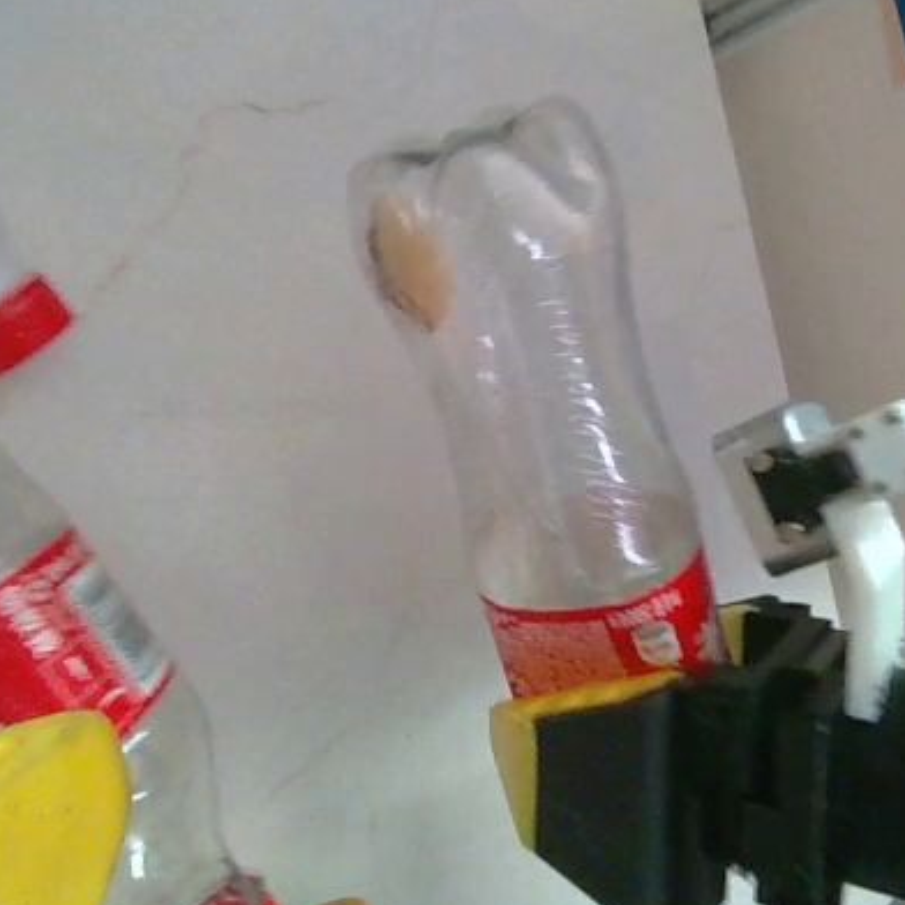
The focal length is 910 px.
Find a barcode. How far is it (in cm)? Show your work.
Location: (93, 592)
Edges: (79, 574), (160, 683)
Size in pixels = sqrt((160 - 79)^2 + (683 - 574)^2) = 136 px
Real size ≈ 3.3 cm
Distance from the camera = focal length * real size / size in pixels = 910 * 3.3 / 136 = 22.1 cm
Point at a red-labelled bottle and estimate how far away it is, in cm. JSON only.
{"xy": [492, 241], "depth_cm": 21.2}
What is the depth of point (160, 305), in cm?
30.9
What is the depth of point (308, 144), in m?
0.377
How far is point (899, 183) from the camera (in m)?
0.707
